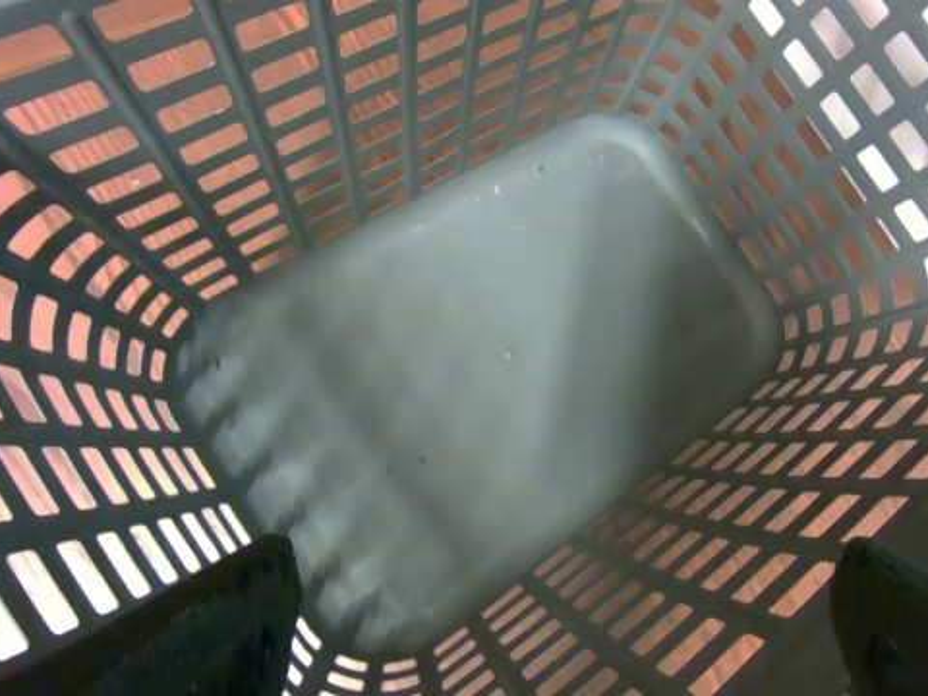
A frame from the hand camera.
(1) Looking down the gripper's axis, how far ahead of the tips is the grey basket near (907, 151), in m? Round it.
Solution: 0.22 m.
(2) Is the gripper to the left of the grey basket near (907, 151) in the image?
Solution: Yep.
